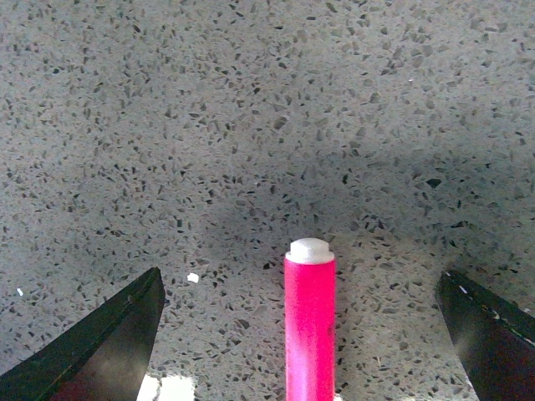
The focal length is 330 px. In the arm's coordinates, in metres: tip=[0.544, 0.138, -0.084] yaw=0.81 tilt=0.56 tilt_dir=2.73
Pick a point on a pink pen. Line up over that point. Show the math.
Pink pen: at (309, 261)
Going straight down, the gripper lands at: (293, 279)
Offset right in the picture ≈ 0.005 m
Offset up in the picture ≈ 0.006 m
Picture right, in the arm's axes = (cos(yaw), sin(yaw)) = (cos(0.81), sin(0.81)) = (0.689, 0.724)
Picture up, in the arm's axes = (-sin(yaw), cos(yaw)) = (-0.724, 0.689)
Move = offset right × picture right + offset up × picture up = 0.005 × (0.689, 0.724) + 0.006 × (-0.724, 0.689) = (-0.001, 0.008) m
New position = tip + move = (0.544, 0.138) + (-0.001, 0.008) = (0.543, 0.146) m
Length of the move = √((-0.001)² + 0.008²) = 0.008 m
Lined up already (within 0.02 m)? 0.008 < 0.02, so yes
